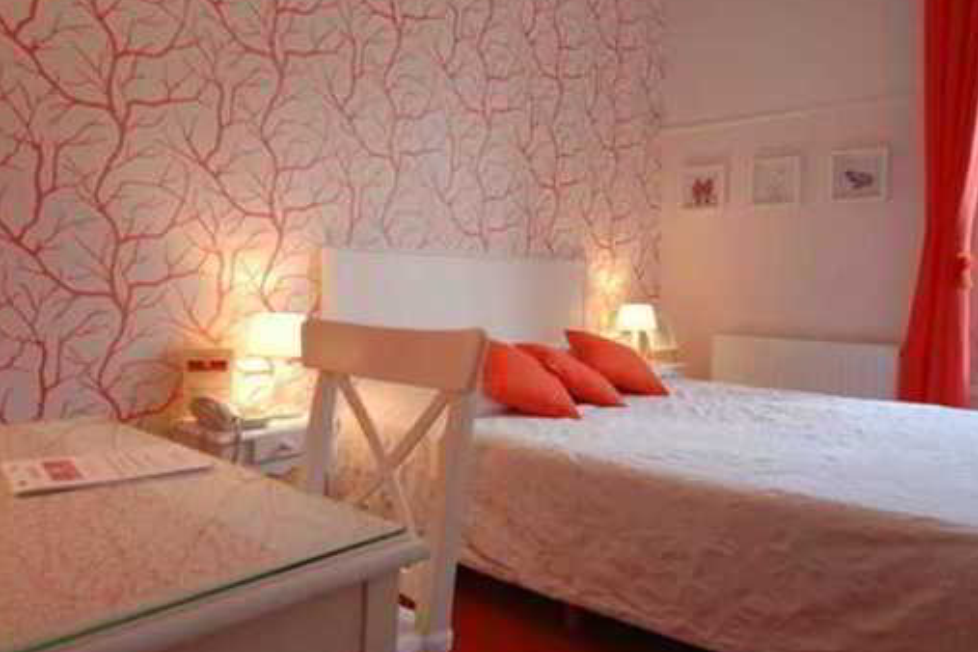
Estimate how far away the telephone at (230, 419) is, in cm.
194.2
